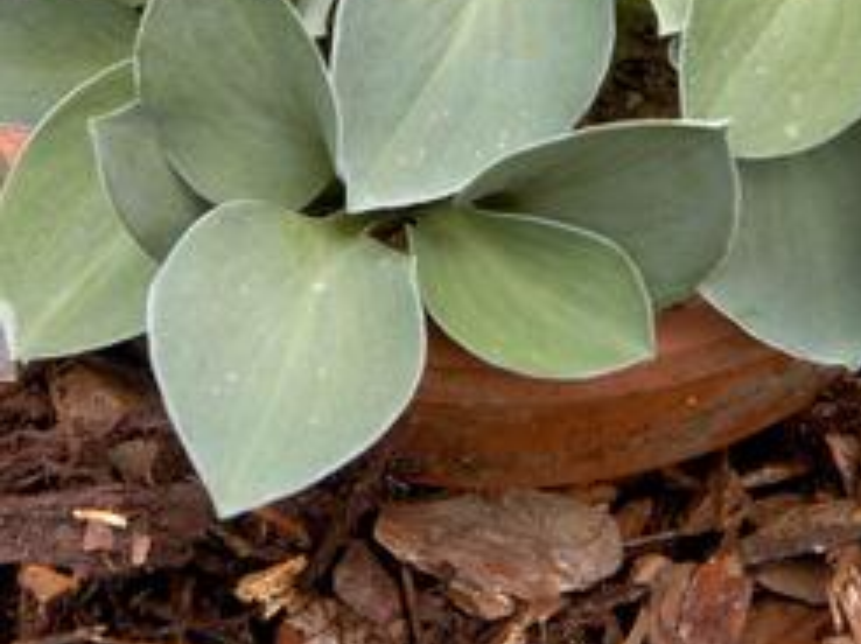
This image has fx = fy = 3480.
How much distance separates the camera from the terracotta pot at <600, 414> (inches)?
Roughly 36.2in
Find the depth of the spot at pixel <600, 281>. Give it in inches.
Roughly 33.3in
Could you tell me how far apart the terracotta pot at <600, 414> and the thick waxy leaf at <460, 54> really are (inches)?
Roughly 4.8in
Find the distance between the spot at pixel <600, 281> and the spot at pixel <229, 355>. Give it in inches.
Roughly 3.7in
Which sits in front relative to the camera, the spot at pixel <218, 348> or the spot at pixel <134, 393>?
The spot at pixel <218, 348>
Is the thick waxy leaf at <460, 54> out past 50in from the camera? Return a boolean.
False
